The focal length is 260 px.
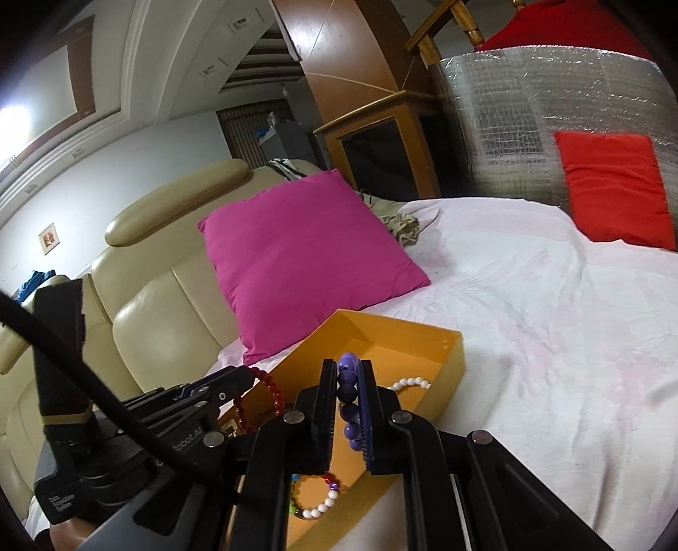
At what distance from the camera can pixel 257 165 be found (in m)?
4.106

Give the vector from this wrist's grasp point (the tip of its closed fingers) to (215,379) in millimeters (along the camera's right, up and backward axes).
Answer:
(-93, -22, -36)

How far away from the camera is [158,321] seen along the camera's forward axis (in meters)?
0.480

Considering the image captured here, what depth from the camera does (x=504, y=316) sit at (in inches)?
12.76

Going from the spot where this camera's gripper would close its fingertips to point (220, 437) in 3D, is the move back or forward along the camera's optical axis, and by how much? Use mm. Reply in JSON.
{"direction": "back", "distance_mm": 62}

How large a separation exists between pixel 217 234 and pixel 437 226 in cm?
50.0

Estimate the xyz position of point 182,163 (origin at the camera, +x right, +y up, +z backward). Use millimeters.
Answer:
(-2552, 2146, -3154)

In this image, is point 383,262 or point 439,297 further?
point 383,262

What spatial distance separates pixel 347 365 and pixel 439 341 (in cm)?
19.4

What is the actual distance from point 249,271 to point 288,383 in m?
0.219

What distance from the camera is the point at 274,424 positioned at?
0.243 ft

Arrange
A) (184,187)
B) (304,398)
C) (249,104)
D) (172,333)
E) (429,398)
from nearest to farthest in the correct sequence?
(304,398) < (429,398) < (172,333) < (184,187) < (249,104)

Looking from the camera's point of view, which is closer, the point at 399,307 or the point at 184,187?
the point at 399,307

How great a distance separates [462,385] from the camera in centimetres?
26.6

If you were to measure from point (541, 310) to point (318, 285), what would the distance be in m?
0.372

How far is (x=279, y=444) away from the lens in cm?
6.5

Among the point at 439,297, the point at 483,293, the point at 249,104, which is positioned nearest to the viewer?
the point at 483,293

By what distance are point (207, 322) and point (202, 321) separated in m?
0.013

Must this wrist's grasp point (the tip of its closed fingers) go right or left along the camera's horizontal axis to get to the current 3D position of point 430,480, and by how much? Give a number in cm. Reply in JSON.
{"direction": "right", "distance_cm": 2.1}

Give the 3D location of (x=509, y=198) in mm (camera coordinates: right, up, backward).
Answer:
(635, 384, -799)

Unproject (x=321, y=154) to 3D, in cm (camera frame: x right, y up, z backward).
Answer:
(-40.4, 265.5, -426.6)

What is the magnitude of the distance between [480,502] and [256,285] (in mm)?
448

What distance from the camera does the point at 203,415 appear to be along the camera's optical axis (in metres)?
0.111

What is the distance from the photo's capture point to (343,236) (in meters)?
0.494

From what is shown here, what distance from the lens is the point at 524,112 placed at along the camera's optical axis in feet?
1.809

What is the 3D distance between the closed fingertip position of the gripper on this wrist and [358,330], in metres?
0.269

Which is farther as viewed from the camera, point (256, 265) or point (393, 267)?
point (393, 267)
